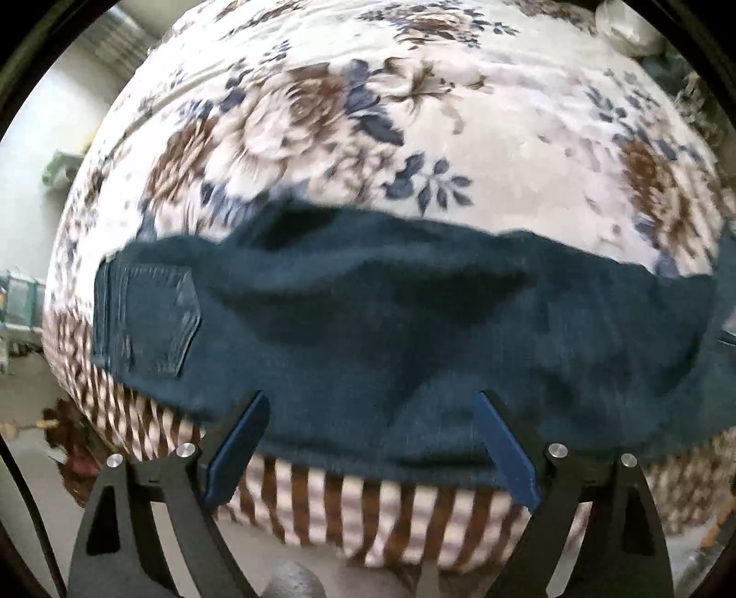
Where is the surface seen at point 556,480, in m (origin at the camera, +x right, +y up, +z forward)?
(0.049, -0.045, 0.052)

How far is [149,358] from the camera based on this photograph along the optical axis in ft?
0.72

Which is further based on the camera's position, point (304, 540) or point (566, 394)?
point (304, 540)

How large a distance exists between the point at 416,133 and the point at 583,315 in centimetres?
20.7

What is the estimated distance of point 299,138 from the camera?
0.24 metres

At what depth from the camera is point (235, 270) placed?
213 mm

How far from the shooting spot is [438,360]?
0.585 ft

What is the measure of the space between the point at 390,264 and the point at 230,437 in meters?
0.15

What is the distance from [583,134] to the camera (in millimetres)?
185

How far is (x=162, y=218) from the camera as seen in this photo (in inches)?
10.57

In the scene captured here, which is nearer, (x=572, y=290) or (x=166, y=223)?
(x=572, y=290)

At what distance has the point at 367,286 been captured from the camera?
0.19 meters

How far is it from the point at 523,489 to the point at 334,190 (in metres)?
0.24

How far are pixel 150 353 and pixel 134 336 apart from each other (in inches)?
1.51

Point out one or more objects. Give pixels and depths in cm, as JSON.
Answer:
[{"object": "dark blue denim pants", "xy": [390, 331], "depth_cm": 18.5}]

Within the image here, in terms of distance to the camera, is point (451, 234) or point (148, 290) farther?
point (148, 290)

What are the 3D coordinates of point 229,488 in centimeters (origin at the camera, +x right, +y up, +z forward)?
(-4.3, -5.5, 6.6)

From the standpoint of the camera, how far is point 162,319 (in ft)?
0.73
